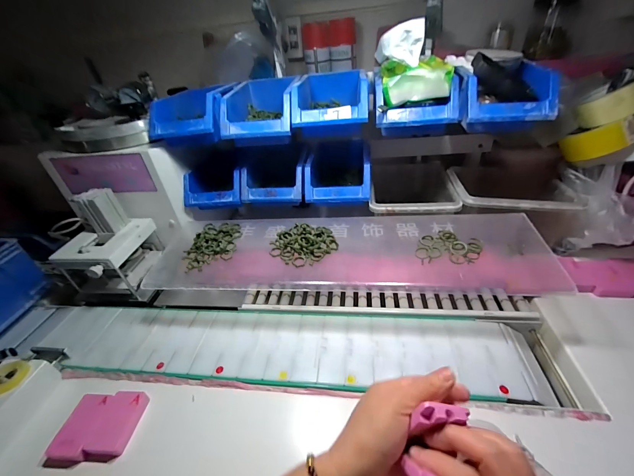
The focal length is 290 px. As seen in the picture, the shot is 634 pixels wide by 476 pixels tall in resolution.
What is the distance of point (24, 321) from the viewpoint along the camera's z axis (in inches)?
21.53

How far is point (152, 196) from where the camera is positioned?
57.1 centimetres

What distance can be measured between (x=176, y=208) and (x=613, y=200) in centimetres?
78.7

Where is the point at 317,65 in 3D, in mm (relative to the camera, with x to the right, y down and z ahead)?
(0, -425, 704)

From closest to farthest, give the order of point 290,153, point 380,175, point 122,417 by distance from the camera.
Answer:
1. point 122,417
2. point 290,153
3. point 380,175

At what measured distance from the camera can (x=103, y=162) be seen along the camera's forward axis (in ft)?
1.793

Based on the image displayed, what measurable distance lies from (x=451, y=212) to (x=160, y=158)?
1.766 ft

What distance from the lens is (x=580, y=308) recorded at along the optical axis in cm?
43.9

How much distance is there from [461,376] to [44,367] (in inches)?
22.85

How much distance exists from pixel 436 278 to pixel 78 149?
28.42 inches

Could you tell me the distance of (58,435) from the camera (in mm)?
350

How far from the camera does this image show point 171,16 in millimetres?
721

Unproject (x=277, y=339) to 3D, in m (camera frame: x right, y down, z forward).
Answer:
(-0.062, 0.159, 0.449)

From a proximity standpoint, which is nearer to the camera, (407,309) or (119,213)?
(407,309)

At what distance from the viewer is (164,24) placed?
71.7 centimetres

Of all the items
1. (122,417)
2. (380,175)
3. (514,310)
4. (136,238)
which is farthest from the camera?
(380,175)

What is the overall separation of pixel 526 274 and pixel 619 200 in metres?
0.190

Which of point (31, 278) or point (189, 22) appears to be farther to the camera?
point (189, 22)

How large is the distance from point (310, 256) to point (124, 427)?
0.327 meters

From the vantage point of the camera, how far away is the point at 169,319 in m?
0.501

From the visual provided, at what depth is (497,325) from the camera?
434mm

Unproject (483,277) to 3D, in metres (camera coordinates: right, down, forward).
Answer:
(0.294, 0.071, 0.506)

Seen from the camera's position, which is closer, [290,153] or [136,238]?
[136,238]
